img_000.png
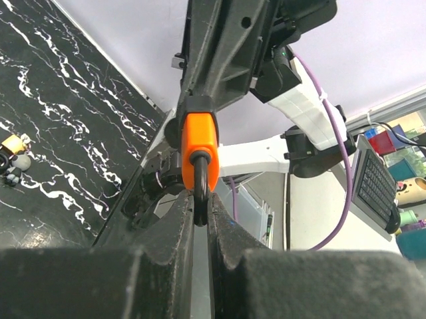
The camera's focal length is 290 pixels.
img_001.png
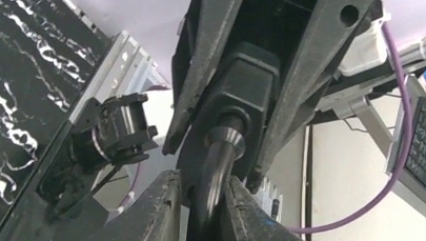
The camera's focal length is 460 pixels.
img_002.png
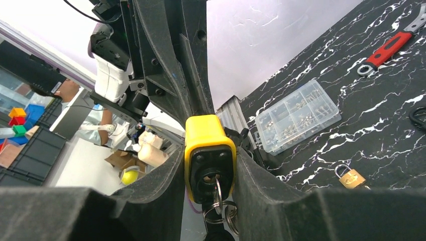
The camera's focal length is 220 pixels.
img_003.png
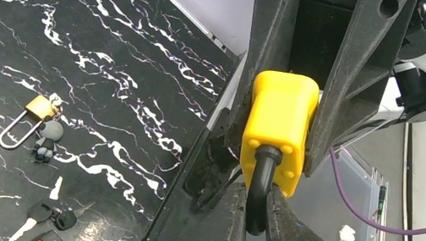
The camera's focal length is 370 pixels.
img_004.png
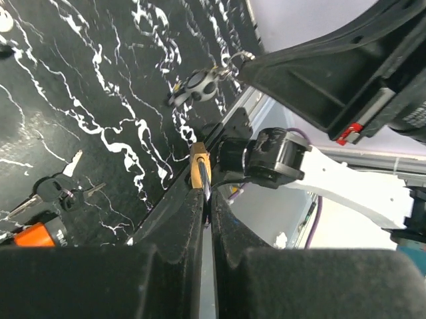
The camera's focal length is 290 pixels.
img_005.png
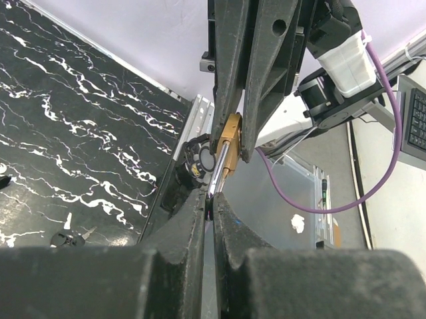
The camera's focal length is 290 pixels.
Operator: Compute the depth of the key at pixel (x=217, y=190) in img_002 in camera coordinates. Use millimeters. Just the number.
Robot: 121
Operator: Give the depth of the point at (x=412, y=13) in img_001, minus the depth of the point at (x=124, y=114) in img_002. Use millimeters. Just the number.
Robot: 244
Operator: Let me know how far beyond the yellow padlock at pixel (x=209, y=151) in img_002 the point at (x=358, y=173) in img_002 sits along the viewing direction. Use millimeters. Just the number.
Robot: 314
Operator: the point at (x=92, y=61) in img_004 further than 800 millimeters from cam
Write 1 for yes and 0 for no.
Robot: 0
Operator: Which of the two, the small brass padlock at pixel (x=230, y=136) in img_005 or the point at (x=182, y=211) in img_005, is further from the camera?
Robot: small brass padlock at pixel (x=230, y=136) in img_005
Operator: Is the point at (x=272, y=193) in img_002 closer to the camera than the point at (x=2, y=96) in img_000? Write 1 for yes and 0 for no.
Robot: 1
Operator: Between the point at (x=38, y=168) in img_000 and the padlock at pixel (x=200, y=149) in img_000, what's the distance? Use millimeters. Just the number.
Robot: 455
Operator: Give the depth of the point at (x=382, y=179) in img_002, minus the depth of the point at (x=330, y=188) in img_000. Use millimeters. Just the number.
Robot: -2608
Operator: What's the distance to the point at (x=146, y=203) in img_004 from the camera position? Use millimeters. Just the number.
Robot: 403
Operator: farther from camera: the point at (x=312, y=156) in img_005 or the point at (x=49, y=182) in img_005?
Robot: point at (x=312, y=156) in img_005
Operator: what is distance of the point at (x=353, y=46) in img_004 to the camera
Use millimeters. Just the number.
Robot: 187
